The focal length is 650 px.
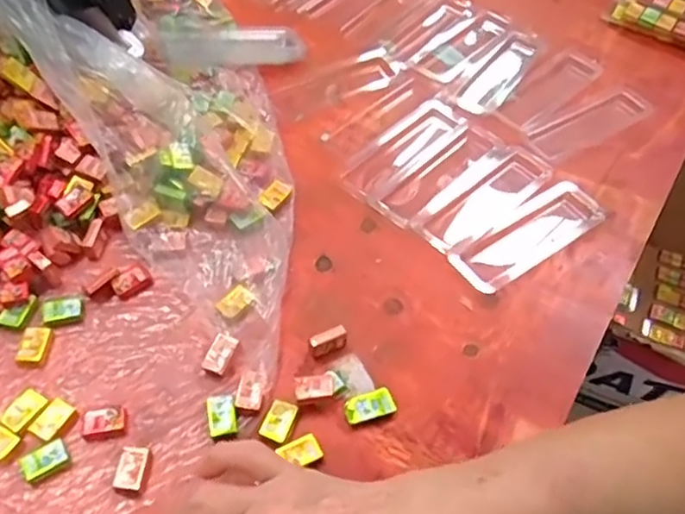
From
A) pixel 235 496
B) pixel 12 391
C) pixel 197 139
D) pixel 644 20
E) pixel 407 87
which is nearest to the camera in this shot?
pixel 235 496

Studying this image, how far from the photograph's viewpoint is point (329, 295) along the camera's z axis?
475 mm

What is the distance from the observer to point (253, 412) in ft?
1.340

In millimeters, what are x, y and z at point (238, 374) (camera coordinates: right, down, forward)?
(-69, 78, 429)

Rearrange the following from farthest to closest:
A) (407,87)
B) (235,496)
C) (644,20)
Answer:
(644,20)
(407,87)
(235,496)

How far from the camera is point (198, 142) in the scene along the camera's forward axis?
0.494m

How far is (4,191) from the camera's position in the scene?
0.470m

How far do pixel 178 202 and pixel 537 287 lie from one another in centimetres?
28.0

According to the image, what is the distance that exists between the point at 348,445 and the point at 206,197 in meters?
0.218

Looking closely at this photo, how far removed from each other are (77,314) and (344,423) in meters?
0.199

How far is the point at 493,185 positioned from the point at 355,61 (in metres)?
0.192

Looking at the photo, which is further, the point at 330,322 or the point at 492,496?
the point at 330,322

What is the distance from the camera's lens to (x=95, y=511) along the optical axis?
0.374 m

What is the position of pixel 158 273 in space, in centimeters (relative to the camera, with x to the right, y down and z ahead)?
(-13.4, 1.2, 47.0)

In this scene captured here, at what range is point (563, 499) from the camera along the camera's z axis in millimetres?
326

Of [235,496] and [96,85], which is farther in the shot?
[96,85]

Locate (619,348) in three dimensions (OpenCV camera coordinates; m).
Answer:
(0.306, 0.102, 0.716)

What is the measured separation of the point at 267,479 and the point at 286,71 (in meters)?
0.403

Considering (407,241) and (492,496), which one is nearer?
(492,496)

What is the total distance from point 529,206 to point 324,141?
0.182 m

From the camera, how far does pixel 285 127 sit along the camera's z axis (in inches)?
22.59

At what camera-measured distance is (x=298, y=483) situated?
1.088ft

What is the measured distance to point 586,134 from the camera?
58.8cm
